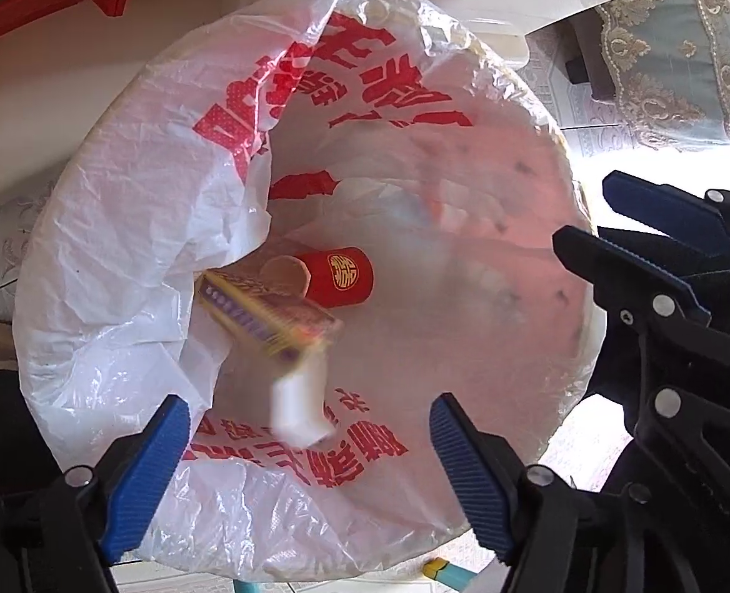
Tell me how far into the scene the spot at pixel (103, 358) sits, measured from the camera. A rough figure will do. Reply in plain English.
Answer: Its depth is about 110 mm.
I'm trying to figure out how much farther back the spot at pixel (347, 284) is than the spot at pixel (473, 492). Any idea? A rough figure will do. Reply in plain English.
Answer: The spot at pixel (347, 284) is 223 mm farther back.
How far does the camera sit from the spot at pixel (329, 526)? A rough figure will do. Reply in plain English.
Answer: I'd estimate 175 mm.
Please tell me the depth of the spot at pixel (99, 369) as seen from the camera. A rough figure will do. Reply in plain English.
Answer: 107 mm, roughly.
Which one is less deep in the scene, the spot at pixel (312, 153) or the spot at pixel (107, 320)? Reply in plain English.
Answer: Looks like the spot at pixel (107, 320).
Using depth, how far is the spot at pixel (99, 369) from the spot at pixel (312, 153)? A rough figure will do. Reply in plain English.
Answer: Roughly 167 mm.
